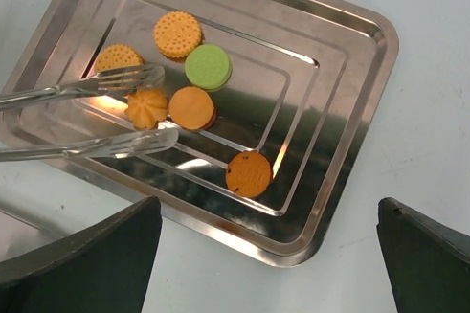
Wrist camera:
Prompt: which is further from the gripper's fingertips, the orange cookie located at [250, 170] or the green cookie located at [207, 62]? give the object's name.
Response: green cookie

Prompt: Picture-wise, is the orange cookie located at [250, 170] up or down from the small steel tray located at [314, 55]?
Response: down

Prompt: To reach the small steel tray located at [314, 55], which way would the green cookie located at [207, 62] need to slide across the image, right or left?
Response: right

